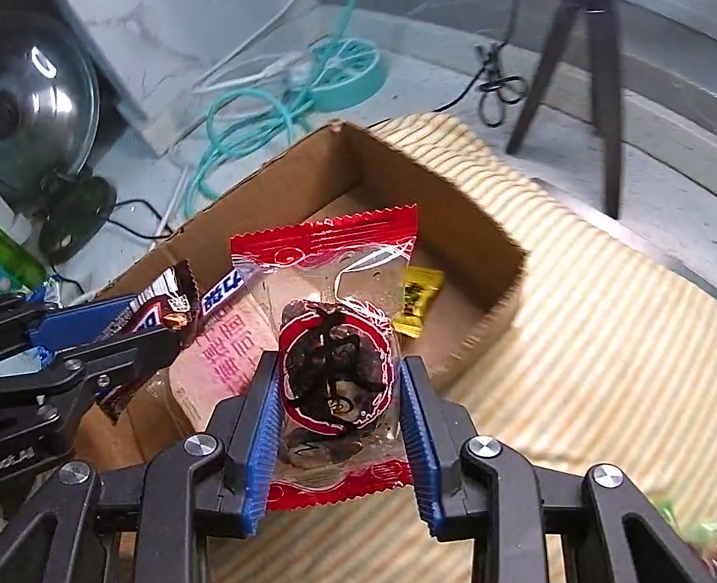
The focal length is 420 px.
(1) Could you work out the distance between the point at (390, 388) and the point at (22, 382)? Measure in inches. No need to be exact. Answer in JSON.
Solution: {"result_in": 5}
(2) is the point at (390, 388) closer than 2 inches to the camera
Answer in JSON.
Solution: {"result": false}
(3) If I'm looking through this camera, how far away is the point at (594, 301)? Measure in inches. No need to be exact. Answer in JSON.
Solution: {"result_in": 9}
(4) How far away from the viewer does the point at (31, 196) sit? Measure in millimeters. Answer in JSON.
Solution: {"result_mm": 450}
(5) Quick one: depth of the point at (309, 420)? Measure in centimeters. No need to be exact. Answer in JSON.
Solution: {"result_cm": 11}
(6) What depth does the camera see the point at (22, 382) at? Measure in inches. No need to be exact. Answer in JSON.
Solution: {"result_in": 4}
